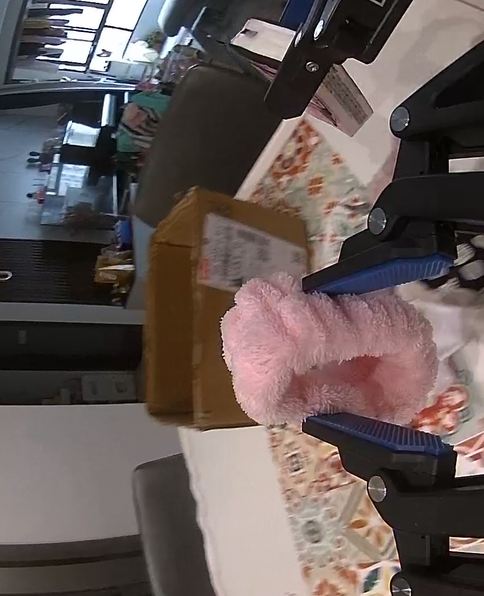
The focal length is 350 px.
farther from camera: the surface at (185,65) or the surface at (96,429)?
The surface at (185,65)
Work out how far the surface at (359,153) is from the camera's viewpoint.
1.1 ft
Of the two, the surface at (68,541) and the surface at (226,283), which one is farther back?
The surface at (68,541)
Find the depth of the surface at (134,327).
9.9 ft
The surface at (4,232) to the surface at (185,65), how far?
6.6 ft
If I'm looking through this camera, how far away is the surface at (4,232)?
8.2 ft
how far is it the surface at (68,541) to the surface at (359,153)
4.8 ft
